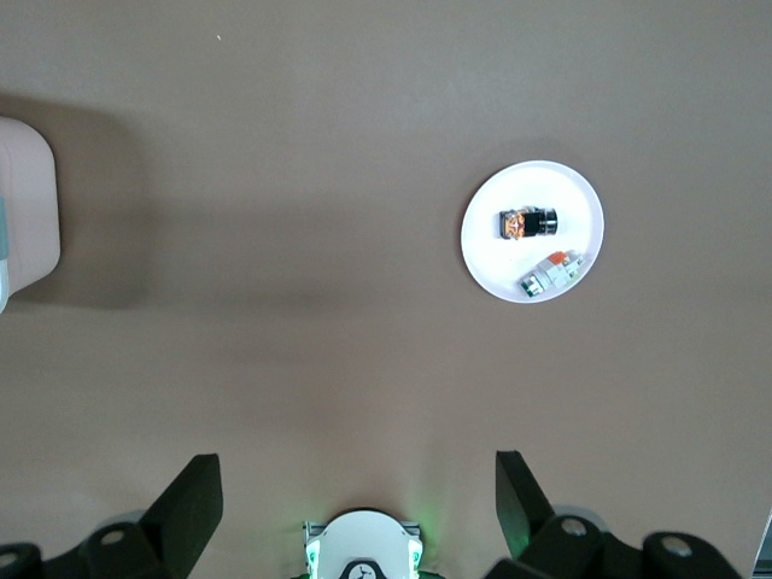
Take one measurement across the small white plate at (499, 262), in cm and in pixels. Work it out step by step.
Actual size ≈ 18.5 cm
Opposite edges: (479, 284), (584, 179)
Size in pixels = √((584 − 479)² + (284 − 179)²) = 148 px
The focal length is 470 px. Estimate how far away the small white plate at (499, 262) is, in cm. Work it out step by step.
Depth = focal length × actual size / size in pixels = 470 × 18.5 / 148 = 58.8 cm
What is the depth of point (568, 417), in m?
0.70
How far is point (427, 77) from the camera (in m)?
0.55
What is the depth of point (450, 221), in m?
0.61
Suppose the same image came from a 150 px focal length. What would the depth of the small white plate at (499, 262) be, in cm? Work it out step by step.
Depth = focal length × actual size / size in pixels = 150 × 18.5 / 148 = 18.8 cm
